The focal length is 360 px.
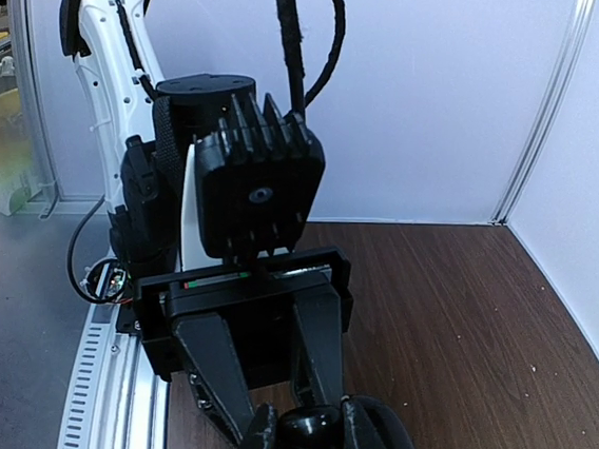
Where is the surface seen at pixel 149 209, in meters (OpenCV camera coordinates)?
(-0.106, -0.011, 0.238)

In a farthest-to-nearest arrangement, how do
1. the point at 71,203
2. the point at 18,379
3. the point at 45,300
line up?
the point at 71,203 → the point at 45,300 → the point at 18,379

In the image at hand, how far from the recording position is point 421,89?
0.594 m

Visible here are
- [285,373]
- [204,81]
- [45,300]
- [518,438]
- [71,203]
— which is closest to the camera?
[285,373]

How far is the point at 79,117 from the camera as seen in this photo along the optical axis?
53.2 cm

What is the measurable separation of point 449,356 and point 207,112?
460 millimetres

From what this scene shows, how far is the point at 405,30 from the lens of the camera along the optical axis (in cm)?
52.1

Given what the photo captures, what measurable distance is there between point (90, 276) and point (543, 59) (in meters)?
0.932

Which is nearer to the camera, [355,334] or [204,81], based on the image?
[204,81]

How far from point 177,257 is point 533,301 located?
2.066ft

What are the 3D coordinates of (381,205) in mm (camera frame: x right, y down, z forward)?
(174, -42, 749)

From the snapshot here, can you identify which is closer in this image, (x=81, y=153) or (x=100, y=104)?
(x=100, y=104)

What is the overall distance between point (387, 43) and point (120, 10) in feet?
1.410

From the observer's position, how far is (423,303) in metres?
0.537

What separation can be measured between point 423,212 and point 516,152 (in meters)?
0.266

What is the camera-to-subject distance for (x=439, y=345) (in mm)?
475

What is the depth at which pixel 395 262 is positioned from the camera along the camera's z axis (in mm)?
604

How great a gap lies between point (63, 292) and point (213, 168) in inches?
19.95

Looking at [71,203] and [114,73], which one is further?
[71,203]

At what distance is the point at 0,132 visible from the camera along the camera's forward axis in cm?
64.5

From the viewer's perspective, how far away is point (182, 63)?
51.2 cm

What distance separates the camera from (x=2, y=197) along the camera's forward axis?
53.0 cm

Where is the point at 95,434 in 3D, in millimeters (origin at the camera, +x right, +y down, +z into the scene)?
(-230, 234, 307)
